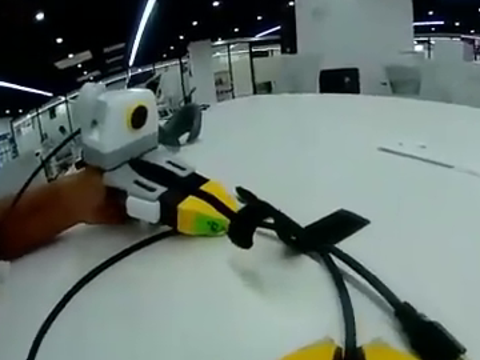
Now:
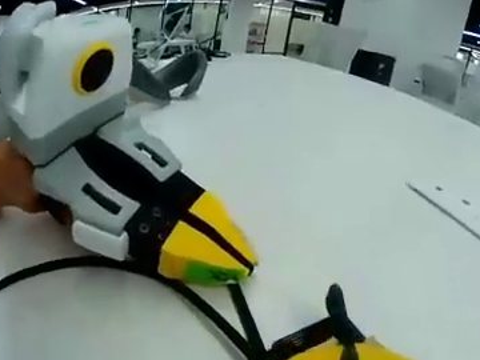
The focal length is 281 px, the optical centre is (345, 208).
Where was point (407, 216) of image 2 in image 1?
[378, 162]
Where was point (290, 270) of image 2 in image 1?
[304, 199]
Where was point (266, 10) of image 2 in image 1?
[224, 57]
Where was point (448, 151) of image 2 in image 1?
[410, 122]
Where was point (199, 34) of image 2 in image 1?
[169, 96]
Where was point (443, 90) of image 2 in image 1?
[409, 83]
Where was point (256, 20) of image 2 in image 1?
[219, 70]
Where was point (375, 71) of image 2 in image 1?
[343, 85]
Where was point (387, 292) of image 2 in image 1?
[369, 196]
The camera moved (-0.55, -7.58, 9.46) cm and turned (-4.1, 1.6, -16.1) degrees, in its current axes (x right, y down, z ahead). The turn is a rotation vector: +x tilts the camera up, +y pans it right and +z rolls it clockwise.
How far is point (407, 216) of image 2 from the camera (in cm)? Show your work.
Match in image 1: (378, 162)
Lens distortion: small
Without the rotation = (378, 162) rotated by (4.1, -1.6, 16.1) degrees = (385, 152)
Shift in y = 152 - 216 = -64 px
Pixels from centre = 152 - 208 = -56 px
Depth = (focal length · move down - pixels from centre · move ahead) / shift = (281 · (-7.58) - (-56) · 9.46) / (-64) = (-2129.98 - (-529.76)) / (-64) = -1600.22 / (-64) = 25.0 cm
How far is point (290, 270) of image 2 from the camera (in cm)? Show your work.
Match in image 1: (304, 199)
Lens distortion: small
Without the rotation = (304, 199) rotated by (4.1, -1.6, 16.1) degrees = (303, 167)
Shift in y = 167 - 270 = -103 px
Pixels from centre = 167 - 208 = -41 px
Depth = (focal length · move down - pixels from centre · move ahead) / shift = (281 · (-7.58) - (-41) · 9.46) / (-103) = (-2129.98 - (-387.86)) / (-103) = -1742.12 / (-103) = 16.9 cm
